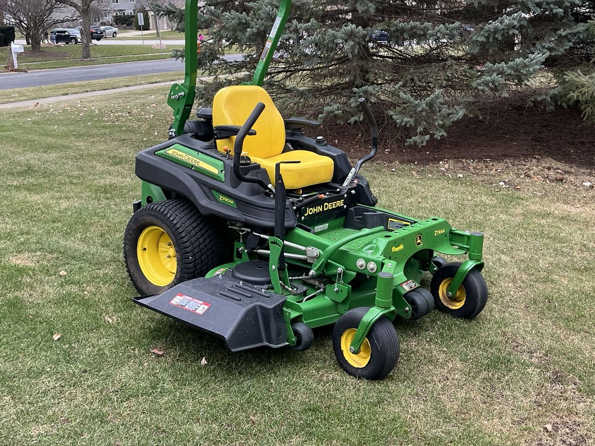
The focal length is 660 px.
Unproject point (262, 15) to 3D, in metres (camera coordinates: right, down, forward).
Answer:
(-0.43, -2.57, 8.02)

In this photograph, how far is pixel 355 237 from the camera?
12.3 ft

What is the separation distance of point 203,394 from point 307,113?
6826 millimetres

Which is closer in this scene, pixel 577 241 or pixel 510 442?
pixel 510 442

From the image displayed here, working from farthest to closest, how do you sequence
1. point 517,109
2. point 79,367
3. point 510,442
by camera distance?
point 517,109 > point 79,367 > point 510,442

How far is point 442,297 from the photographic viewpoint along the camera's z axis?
4.28 m

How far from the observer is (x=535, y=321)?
13.9 ft

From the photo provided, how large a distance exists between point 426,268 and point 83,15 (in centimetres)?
2683

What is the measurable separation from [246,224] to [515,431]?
1881mm

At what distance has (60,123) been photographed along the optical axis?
11317 mm

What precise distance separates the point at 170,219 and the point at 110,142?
600 centimetres

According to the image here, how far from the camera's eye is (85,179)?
7.60 m

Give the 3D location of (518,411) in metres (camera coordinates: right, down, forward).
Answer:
(1.10, 0.93, 3.30)

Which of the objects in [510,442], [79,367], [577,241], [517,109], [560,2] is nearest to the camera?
[510,442]

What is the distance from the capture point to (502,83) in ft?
25.8

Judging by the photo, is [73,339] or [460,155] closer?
[73,339]

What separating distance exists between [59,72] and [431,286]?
22.9m

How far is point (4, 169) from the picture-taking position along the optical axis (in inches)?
314

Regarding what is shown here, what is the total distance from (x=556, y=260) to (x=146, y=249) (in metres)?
3.19

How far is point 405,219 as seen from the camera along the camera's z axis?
169 inches

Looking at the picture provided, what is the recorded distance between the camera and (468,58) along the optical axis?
337 inches

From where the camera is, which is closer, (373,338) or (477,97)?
(373,338)

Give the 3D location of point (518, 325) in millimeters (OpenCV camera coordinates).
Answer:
(1404, 647, 4171)
